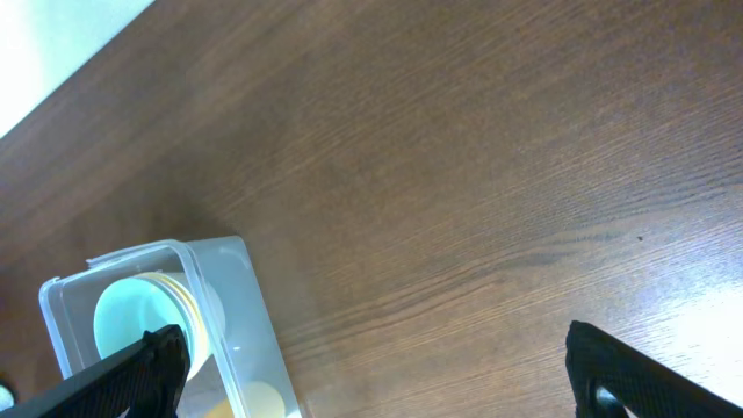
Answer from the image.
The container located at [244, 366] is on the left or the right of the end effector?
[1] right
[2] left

[2] left

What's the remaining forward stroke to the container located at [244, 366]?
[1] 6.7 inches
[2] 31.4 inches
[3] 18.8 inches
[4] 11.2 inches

[1] 6.7 inches

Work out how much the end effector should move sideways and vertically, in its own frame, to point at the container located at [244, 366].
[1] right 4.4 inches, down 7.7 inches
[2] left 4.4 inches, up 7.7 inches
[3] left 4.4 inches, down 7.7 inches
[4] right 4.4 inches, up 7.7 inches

[3] left 4.4 inches, down 7.7 inches

